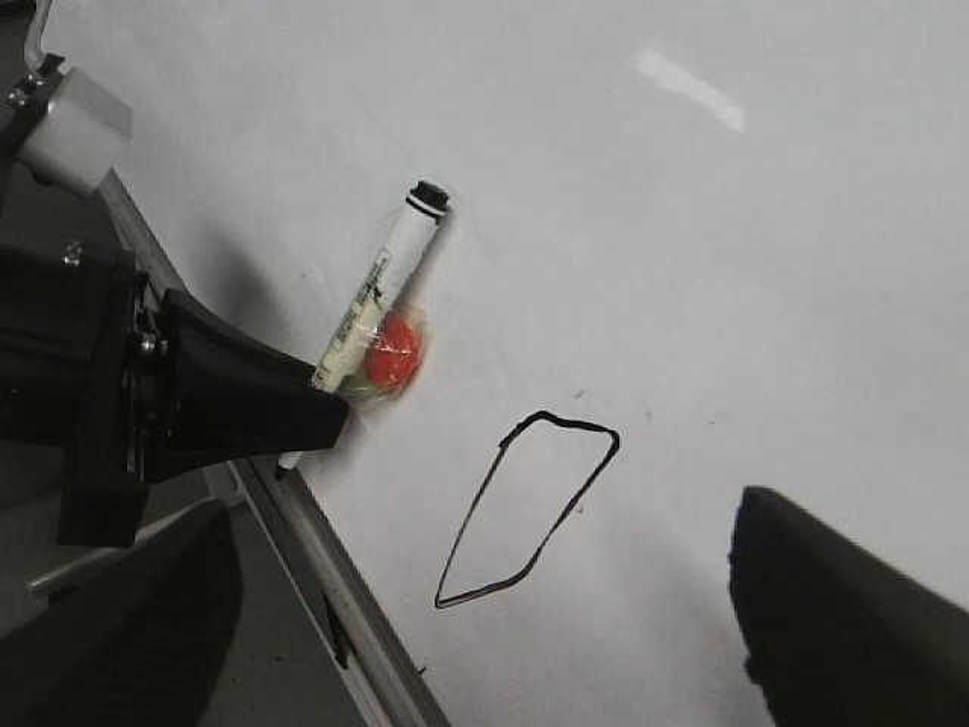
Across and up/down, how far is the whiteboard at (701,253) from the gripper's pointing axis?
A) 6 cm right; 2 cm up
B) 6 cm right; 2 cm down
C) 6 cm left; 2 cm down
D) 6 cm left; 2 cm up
A
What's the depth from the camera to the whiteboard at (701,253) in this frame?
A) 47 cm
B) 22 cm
B
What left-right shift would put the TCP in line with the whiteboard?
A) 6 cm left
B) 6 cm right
B
